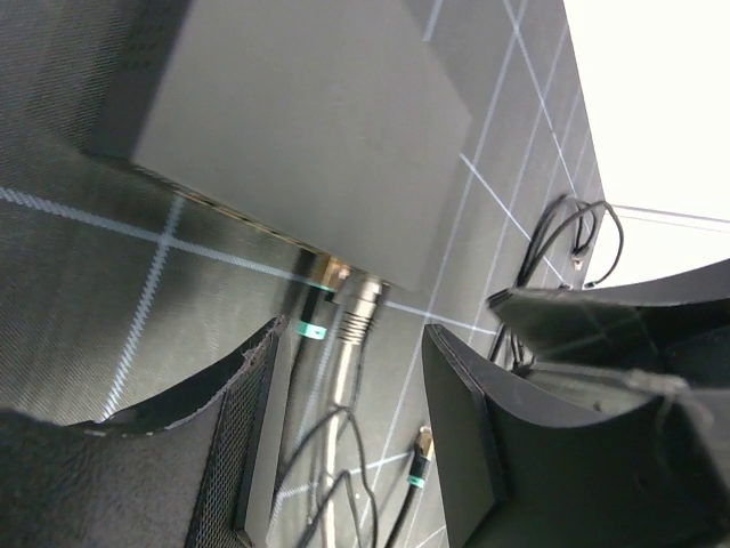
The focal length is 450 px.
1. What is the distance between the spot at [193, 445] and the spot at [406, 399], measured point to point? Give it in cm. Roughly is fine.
About 27 centimetres apart.
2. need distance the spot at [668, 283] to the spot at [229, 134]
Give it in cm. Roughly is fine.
It's about 20 centimetres.
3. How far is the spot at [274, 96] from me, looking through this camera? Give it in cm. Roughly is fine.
It's about 13 centimetres away.
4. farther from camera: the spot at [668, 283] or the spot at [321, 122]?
The spot at [668, 283] is deeper.
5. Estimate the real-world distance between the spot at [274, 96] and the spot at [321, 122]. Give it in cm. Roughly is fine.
I'd say 2 centimetres.
